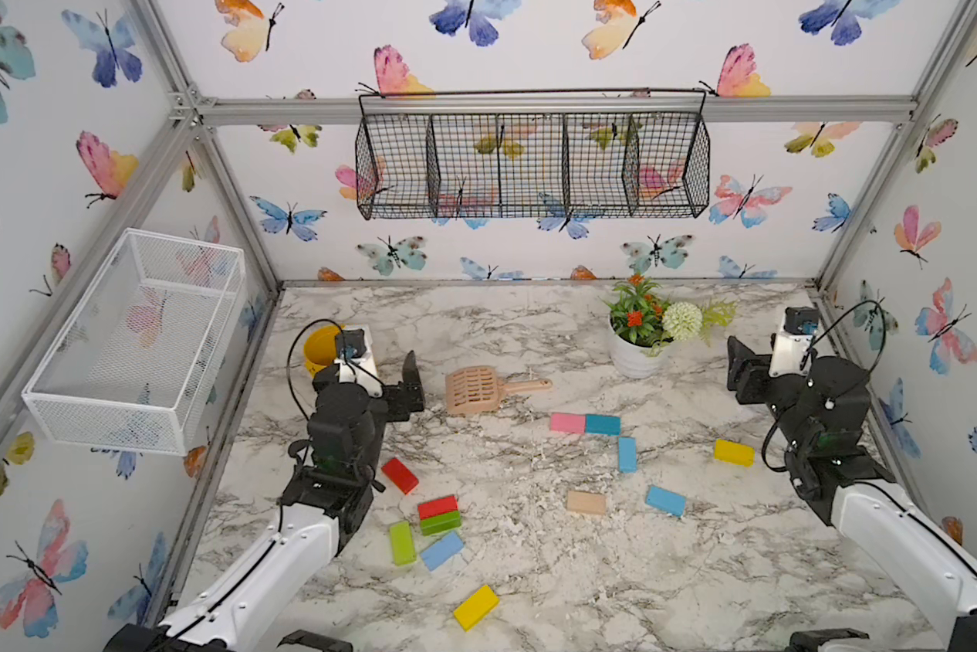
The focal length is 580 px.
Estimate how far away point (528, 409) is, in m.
1.042
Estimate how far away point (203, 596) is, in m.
0.472
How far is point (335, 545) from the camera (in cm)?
59.5
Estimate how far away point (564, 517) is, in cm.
91.4
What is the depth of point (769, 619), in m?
0.818
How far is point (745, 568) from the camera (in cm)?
86.4
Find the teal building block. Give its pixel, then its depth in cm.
(671, 501), 91.9 cm
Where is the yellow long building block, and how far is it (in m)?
(476, 606), 0.826 m
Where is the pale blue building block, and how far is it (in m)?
(442, 550), 0.876 m
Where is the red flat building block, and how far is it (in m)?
(444, 504), 0.927 m
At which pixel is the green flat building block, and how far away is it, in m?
(448, 520), 0.878 m
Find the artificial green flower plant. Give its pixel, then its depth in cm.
(640, 320), 96.7 cm
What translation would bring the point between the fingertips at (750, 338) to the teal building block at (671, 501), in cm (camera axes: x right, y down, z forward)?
-9.3, 25.7, 8.3
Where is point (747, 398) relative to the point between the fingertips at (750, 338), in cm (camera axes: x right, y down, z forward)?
-3.0, 7.9, -6.6
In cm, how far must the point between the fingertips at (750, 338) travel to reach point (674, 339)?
15.2
